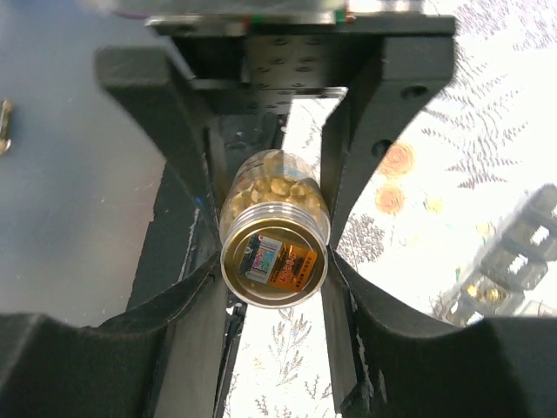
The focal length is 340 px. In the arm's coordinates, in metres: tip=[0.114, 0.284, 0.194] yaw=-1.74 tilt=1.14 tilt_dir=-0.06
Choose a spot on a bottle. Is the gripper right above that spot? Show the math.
Bottle: at (275, 222)
Spot straight below the gripper: (275, 256)
Error right in the image ≈ 0.008 m
Error up in the image ≈ 0.008 m
Image right, in the arm's axes = (cos(yaw), sin(yaw)) = (cos(-1.74), sin(-1.74)) = (-0.168, -0.986)
Image up, in the arm's axes = (-sin(yaw), cos(yaw)) = (0.986, -0.168)
Move = error right * image right + error up * image up = 0.008 * (-0.168, -0.986) + 0.008 * (0.986, -0.168) = (0.007, -0.009) m
New position = tip + move = (0.114, 0.284) + (0.007, -0.009) = (0.121, 0.275) m
Length of the move = sqrt(0.007^2 + (-0.009)^2) = 0.011 m
Lined up (within 0.02 m)? 0.011 < 0.02, so yes
